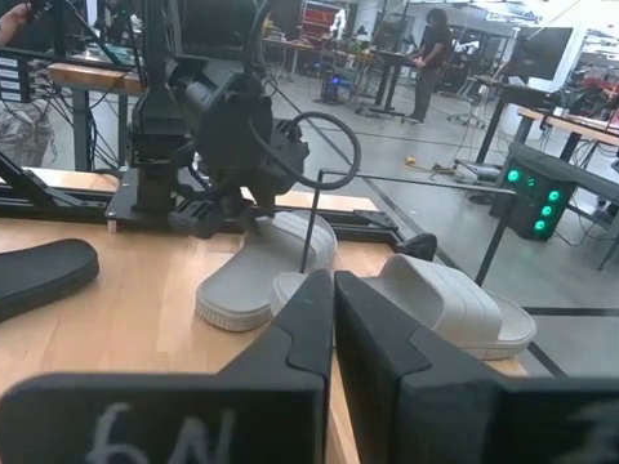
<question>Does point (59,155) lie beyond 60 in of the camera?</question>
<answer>Yes</answer>
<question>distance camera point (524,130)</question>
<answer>Roughly 3.524 m from the viewpoint.</answer>
